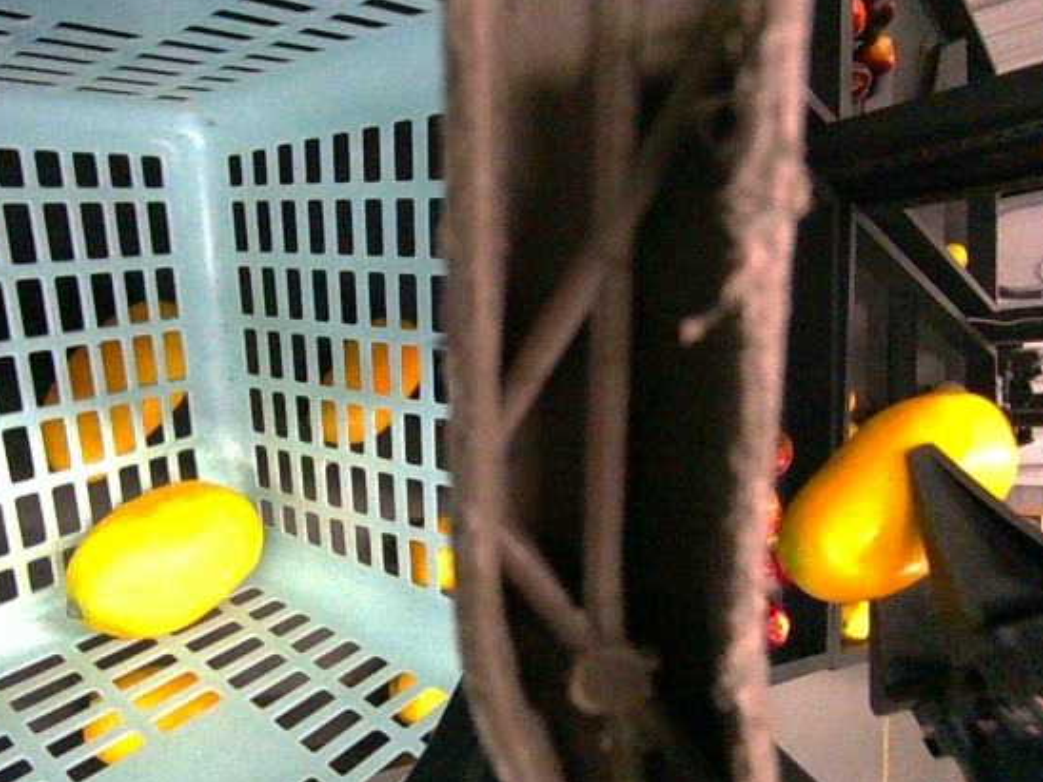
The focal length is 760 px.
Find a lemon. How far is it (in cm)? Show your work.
Pixel: (162, 556)
Edge pixels: (123, 505), (204, 615)
Size in the image = √((204 − 123)² + (615 − 505)²) = 137 px
Actual size ≈ 5.7 cm
Depth = focal length × actual size ÷ size in the image = 760 × 5.7 ÷ 137 = 31.6 cm
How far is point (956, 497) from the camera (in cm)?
24.1
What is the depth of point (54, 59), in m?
0.234
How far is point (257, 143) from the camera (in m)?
0.308
